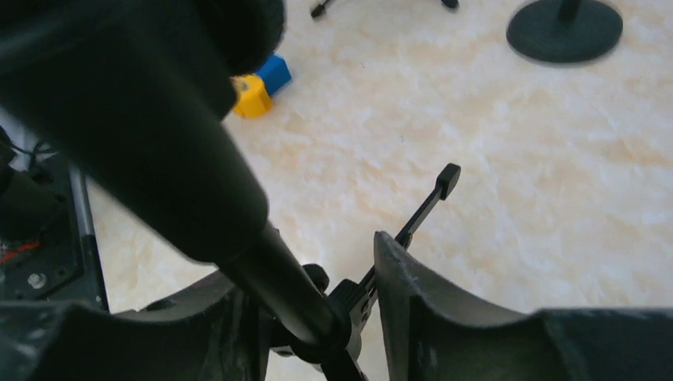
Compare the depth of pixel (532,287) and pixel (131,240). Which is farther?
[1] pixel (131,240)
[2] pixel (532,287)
[1]
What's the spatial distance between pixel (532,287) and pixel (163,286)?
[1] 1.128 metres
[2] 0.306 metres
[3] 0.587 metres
[2]
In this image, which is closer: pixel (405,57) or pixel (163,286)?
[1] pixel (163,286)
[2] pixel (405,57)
[1]
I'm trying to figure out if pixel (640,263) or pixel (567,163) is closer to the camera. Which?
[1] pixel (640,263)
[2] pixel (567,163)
[1]
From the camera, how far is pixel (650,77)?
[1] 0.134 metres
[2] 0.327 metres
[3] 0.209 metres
[2]
